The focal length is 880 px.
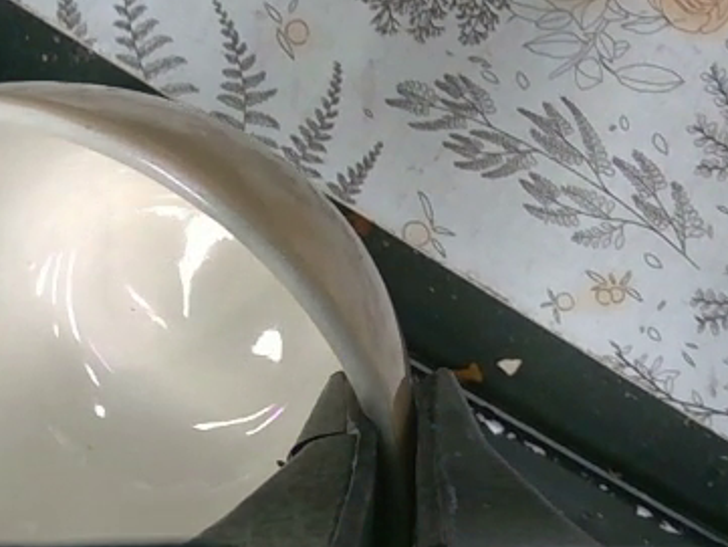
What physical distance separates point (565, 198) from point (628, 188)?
0.065 ft

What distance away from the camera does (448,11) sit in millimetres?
270

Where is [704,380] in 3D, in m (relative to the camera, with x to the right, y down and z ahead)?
(0.110, 0.035, 0.276)

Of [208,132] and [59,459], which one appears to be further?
[59,459]

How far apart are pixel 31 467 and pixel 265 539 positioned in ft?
0.374

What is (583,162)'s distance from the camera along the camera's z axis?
0.272 meters

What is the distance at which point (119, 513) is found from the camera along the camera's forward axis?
7.02 inches

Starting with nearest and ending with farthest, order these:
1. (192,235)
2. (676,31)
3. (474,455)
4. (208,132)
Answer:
(474,455)
(208,132)
(192,235)
(676,31)

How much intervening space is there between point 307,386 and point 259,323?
0.016m

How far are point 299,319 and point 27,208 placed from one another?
5.3cm

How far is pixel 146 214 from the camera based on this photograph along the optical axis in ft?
0.548

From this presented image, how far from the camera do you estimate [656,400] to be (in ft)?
0.920

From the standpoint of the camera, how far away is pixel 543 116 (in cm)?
27.1

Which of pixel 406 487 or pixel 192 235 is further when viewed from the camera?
pixel 192 235

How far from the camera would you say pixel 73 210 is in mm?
163

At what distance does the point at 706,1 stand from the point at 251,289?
18.0 cm

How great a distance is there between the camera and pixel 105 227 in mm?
168

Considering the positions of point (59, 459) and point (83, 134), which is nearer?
point (83, 134)

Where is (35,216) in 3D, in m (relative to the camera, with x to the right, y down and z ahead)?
(-0.060, -0.010, 0.162)

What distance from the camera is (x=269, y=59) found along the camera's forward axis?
0.903ft

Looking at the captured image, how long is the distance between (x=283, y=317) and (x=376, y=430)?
0.203 ft

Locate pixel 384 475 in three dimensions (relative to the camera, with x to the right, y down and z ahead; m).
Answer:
(0.002, 0.024, 0.104)

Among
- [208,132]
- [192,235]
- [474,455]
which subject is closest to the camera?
[474,455]
